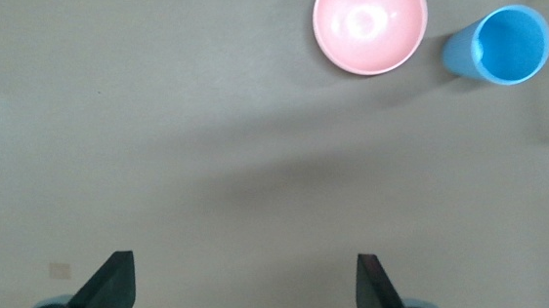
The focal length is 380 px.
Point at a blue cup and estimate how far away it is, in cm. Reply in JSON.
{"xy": [504, 47], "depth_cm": 46.1}
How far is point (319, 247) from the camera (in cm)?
53.4
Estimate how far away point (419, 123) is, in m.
0.52
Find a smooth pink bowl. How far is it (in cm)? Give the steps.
Position in the image: (370, 13)
Edges: (314, 16), (426, 16)
Span in the image = 426 − 314 = 112 px
Real span ≈ 13.4 cm
Distance from the camera = focal length × real span ÷ span in the image = 380 × 13.4 ÷ 112 = 45.5 cm
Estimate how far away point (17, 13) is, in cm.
49.8
